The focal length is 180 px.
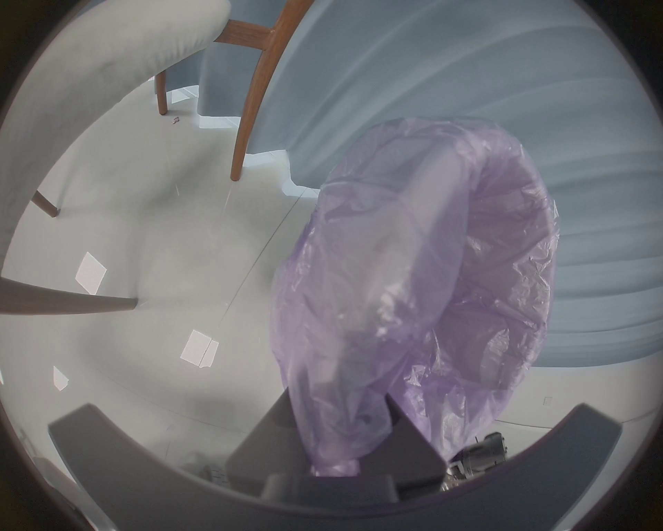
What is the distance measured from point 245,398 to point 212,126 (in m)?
0.84

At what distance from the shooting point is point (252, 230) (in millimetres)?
490

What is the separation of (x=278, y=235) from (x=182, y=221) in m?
0.28

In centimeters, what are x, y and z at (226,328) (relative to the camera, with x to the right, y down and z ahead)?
(-27.6, 16.3, 41.8)

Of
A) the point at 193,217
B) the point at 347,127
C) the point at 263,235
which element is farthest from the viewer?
the point at 263,235

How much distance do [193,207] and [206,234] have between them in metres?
0.09

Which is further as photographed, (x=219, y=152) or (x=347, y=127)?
(x=219, y=152)

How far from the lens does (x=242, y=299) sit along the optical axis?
45.7 centimetres

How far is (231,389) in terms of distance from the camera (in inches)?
15.40

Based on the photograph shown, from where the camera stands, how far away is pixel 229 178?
0.46 m

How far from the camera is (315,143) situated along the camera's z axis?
16.93 inches

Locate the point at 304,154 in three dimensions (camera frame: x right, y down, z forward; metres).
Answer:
(-0.081, -0.335, 0.480)

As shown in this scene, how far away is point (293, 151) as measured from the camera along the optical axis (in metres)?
0.52

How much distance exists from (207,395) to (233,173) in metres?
0.61

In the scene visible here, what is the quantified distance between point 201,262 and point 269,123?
396mm

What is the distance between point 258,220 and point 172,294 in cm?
31.2

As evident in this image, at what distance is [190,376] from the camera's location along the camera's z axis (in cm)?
33.7

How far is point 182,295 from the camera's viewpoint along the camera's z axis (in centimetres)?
36.4

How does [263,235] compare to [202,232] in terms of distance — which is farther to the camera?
[263,235]

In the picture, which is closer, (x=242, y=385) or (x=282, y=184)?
(x=242, y=385)

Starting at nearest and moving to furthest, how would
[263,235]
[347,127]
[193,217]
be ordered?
[347,127] < [193,217] < [263,235]

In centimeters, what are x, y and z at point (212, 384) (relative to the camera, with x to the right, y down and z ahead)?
(-31.5, 31.3, 36.6)

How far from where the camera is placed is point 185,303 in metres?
0.37
